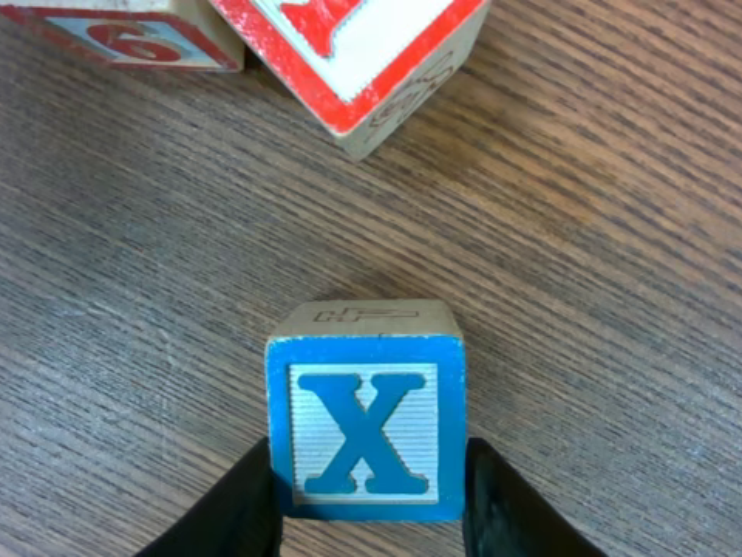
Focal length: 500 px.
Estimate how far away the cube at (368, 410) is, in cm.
7.9
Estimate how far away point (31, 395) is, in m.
0.11
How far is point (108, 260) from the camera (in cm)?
10.6
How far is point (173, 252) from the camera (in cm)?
10.5
